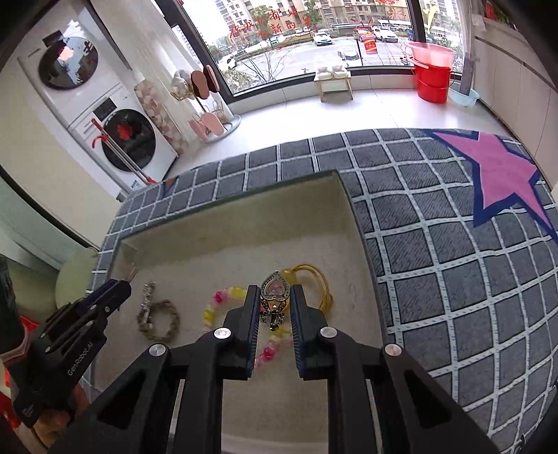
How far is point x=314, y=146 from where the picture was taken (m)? approximately 0.242 metres
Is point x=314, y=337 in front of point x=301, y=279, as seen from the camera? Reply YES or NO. YES
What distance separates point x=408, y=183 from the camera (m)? approximately 0.173 metres
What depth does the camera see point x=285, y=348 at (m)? approximately 0.139 metres
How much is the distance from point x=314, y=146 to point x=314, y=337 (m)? approximately 0.227 metres
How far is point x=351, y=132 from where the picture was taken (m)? approximately 0.234 metres
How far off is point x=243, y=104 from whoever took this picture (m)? approximately 1.606 metres
